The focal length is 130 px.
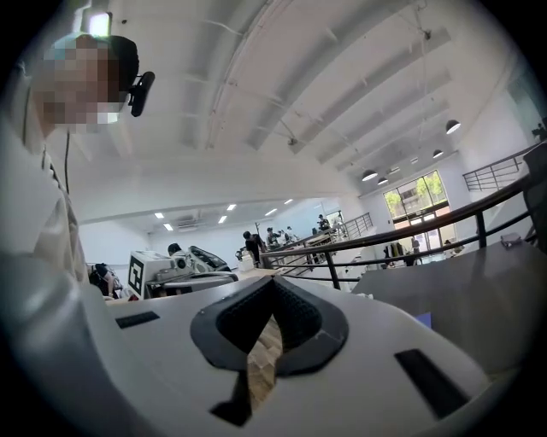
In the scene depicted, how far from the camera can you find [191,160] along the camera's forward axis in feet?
7.40

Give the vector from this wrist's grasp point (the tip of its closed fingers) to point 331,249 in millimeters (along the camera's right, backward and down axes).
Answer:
(609, -1166, 326)

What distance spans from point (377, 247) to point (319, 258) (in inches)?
170.51

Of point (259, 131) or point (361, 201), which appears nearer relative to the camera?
point (259, 131)

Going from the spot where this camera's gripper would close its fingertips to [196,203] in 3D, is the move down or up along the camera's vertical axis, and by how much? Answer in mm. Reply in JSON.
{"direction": "up", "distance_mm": 236}

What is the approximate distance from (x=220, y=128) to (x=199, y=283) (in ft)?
9.03

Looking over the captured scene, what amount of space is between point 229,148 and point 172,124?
1397 mm

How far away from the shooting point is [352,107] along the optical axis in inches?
93.41

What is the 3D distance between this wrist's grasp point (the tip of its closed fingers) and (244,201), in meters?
2.68

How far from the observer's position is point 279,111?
90.44 inches

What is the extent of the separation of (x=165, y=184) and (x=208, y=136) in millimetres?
1223

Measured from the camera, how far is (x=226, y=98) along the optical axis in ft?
5.08

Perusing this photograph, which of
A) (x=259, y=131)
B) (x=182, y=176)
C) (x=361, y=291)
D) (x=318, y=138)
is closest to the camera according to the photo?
(x=361, y=291)

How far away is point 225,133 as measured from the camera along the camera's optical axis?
8.148 ft

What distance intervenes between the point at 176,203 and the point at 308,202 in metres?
4.99

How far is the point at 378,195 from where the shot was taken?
5.68 metres

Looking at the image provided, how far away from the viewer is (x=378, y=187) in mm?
5565

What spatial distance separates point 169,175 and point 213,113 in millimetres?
1344

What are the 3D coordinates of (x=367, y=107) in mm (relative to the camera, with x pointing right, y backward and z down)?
(2635, -2521, -2986)

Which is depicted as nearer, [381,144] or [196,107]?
[196,107]

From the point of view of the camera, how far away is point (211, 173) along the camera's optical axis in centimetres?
241.9

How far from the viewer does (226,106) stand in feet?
5.50

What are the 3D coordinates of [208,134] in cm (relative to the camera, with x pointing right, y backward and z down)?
(-126.0, -211.0, -154.0)

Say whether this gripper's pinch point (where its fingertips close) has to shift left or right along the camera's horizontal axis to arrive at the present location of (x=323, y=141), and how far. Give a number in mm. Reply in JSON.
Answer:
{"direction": "right", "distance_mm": 1633}

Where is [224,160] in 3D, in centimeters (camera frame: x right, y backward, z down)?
(-112.1, -267.9, -121.5)

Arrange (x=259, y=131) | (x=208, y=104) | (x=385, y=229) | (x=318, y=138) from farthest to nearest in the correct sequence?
(x=385, y=229)
(x=318, y=138)
(x=259, y=131)
(x=208, y=104)

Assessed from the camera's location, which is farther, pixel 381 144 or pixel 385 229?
pixel 385 229
